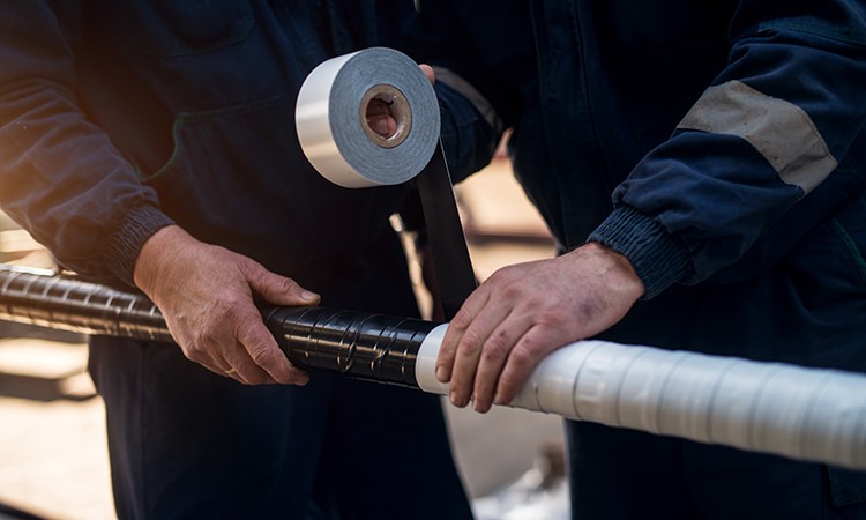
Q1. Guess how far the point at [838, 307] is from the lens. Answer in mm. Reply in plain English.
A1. The point at [838, 307] is at a depth of 1041 mm.

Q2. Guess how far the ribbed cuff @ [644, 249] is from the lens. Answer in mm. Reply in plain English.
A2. The ribbed cuff @ [644, 249] is at a depth of 903 mm.

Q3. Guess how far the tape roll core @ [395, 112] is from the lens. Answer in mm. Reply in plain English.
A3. The tape roll core @ [395, 112] is at a depth of 955 mm.

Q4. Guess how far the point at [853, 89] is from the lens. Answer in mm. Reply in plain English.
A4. The point at [853, 89] is at a depth of 935 mm.

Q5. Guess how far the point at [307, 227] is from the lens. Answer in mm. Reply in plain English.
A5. The point at [307, 227] is at a depth of 1200 mm.

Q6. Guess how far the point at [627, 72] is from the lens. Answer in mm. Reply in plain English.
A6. The point at [627, 72] is at a depth of 1087 mm.

